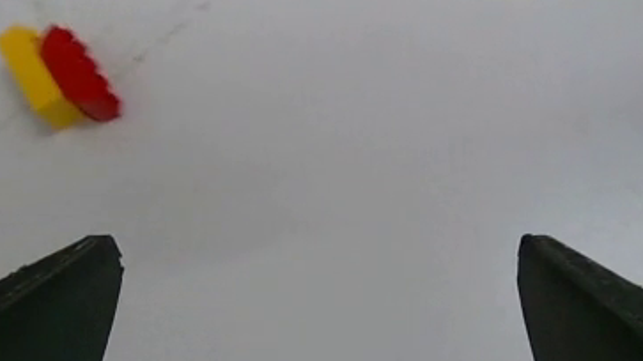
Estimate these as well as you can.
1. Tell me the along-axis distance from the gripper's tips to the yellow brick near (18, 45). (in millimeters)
approx. 249 millimeters
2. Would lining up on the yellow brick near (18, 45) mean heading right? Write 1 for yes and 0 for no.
0
